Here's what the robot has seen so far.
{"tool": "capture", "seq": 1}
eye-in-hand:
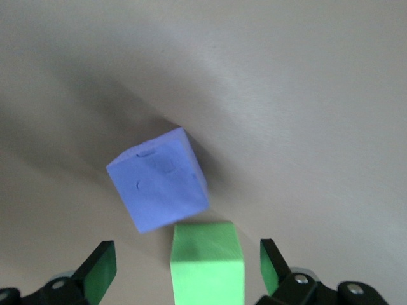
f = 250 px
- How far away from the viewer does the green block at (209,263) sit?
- 193mm
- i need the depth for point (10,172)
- 230mm
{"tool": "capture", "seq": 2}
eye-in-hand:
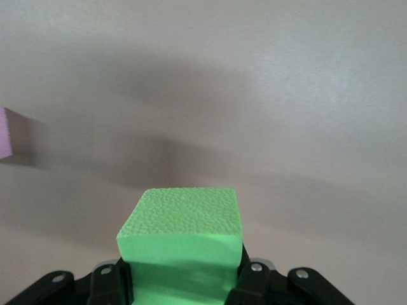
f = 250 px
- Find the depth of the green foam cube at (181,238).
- 112mm
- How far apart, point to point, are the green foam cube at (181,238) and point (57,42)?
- 266mm
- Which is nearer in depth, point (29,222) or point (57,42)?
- Point (57,42)
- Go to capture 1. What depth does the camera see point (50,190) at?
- 235mm
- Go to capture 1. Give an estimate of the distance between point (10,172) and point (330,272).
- 343mm
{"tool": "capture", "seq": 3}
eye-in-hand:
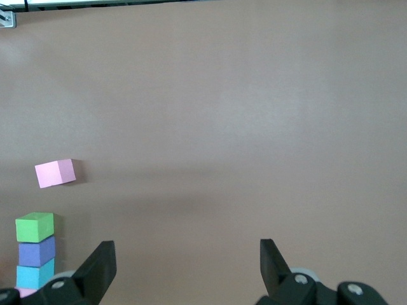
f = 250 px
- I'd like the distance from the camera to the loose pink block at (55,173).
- 616mm
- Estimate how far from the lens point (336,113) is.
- 615mm
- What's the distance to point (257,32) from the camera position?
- 618mm
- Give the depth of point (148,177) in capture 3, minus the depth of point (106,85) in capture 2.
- 389mm
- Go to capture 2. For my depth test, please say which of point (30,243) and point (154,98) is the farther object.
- Point (30,243)
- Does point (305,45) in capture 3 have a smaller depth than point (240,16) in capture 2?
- No
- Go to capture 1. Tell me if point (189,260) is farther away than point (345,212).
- No
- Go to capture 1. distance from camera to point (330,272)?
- 269mm
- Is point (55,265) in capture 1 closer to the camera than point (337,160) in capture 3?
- Yes
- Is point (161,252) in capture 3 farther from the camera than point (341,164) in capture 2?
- Yes
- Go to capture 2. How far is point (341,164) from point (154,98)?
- 222mm
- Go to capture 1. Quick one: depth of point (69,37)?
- 204mm
